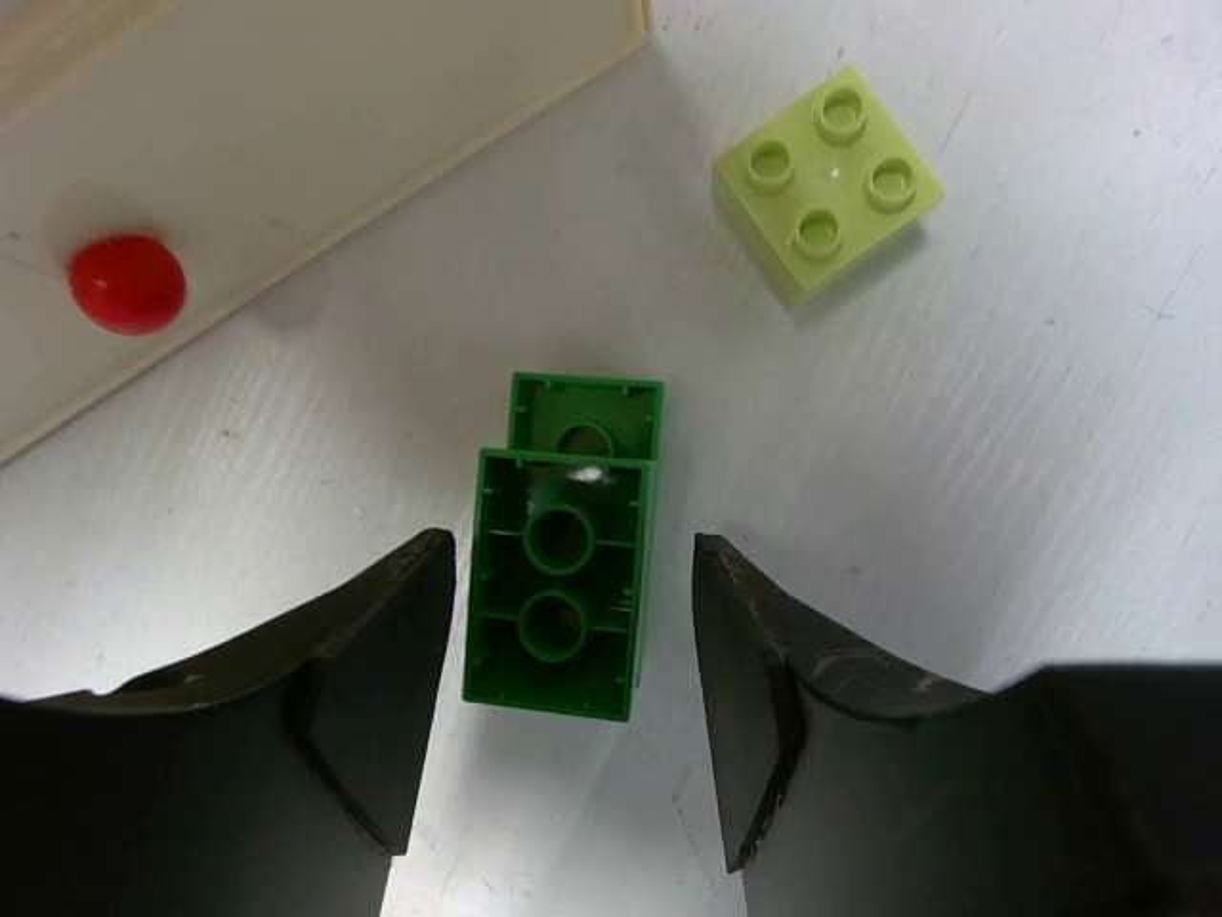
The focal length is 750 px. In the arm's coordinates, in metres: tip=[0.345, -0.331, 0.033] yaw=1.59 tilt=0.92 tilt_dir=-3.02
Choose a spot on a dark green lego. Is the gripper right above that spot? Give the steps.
Dark green lego: at (560, 593)
Going straight down, the gripper lands at: (569, 550)
Gap right in the picture ≈ 0.000 m
Gap up in the picture ≈ -0.007 m
Picture right, in the arm's axes = (cos(yaw), sin(yaw)) = (cos(1.59), sin(1.59)) = (-0.019, 1.000)
Picture up, in the arm's axes = (-sin(yaw), cos(yaw)) = (-1.000, -0.019)
Move = gap right × picture right + gap up × picture up = 0.000 × (-0.019, 1.000) + (-0.007) × (-1.000, -0.019) = (0.007, 0.000) m
Target = tip + move = (0.345, -0.331) + (0.007, 0.000) = (0.352, -0.331) m
Length of the move = √(0.007² + 0.000²) = 0.007 m
Lined up (within 0.02 m)? 0.007 < 0.02, so yes
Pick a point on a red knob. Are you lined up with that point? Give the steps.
Red knob: at (126, 283)
Going straight down, the gripper lands at: (569, 550)
Gap right in the picture ≈ -0.078 m
Gap up in the picture ≈ 0.051 m
Picture right, in the arm's axes = (cos(yaw), sin(yaw)) = (cos(1.59), sin(1.59)) = (-0.019, 1.000)
Picture up, in the arm's axes = (-sin(yaw), cos(yaw)) = (-1.000, -0.019)
Move = gap right × picture right + gap up × picture up = -0.078 × (-0.019, 1.000) + 0.051 × (-1.000, -0.019) = (-0.050, -0.079) m
Target = tip + move = (0.345, -0.331) + (-0.050, -0.079) = (0.295, -0.410) m
Length of the move = √((-0.050)² + (-0.079)²) = 0.093 m
Lined up (within 0.02 m)? 0.093 ≥ 0.02, so no
